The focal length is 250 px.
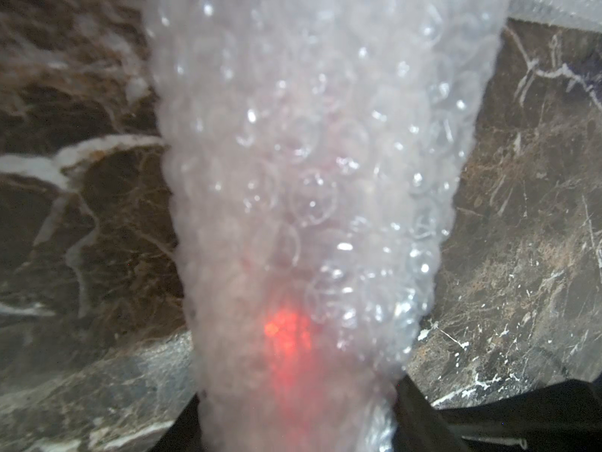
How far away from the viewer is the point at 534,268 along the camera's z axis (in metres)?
0.229

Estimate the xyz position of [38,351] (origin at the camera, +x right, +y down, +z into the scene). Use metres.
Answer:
(-0.094, 0.042, 0.093)

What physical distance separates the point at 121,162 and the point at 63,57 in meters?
0.032

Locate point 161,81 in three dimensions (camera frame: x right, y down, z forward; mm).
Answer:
(-49, -47, 90)

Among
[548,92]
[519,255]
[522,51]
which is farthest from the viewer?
[519,255]

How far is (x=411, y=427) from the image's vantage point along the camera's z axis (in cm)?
6.5

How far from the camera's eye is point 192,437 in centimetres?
6.1

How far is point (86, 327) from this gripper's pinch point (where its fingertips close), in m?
0.085

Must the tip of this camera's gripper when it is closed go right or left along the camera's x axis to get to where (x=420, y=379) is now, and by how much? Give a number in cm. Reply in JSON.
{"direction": "right", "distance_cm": 8.8}

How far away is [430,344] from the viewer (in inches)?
7.33

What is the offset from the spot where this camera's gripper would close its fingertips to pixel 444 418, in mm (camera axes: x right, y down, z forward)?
(65, 35, 22)

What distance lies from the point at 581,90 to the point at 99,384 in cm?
36.7

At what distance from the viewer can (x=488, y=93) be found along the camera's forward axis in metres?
0.160

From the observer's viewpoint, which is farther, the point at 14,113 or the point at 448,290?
the point at 448,290

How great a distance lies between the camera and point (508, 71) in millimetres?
163

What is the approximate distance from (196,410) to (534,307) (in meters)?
0.316

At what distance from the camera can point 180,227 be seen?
0.332 ft

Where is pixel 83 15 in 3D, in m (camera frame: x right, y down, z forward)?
(-0.068, -0.062, 0.081)

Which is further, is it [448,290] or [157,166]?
[448,290]

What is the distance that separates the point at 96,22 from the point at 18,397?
0.124 meters

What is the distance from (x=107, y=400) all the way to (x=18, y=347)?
3.6 cm

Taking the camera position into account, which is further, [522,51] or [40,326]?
[522,51]

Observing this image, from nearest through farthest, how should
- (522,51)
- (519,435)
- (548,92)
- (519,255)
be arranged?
1. (519,435)
2. (522,51)
3. (548,92)
4. (519,255)

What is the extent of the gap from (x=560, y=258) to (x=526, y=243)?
0.073 m

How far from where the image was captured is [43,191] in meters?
0.085

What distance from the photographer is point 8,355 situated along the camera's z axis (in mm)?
90

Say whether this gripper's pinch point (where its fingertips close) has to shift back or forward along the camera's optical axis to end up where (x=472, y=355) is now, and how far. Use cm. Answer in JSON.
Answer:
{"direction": "forward", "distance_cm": 11.8}
